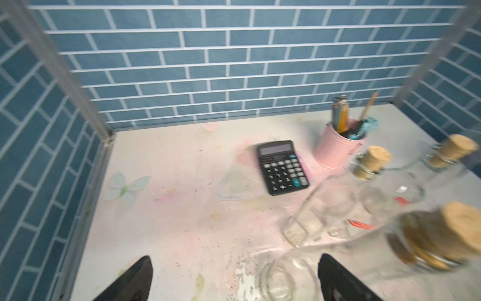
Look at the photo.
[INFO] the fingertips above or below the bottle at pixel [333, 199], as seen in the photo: below
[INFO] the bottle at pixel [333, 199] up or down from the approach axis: down
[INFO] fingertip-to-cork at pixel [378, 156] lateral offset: right: 15.6 centimetres
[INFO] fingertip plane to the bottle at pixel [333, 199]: 12.6 centimetres
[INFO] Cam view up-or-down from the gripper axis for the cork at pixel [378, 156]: up
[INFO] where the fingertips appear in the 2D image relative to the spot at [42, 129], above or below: below
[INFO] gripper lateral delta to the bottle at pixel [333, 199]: right: 13.8 centimetres
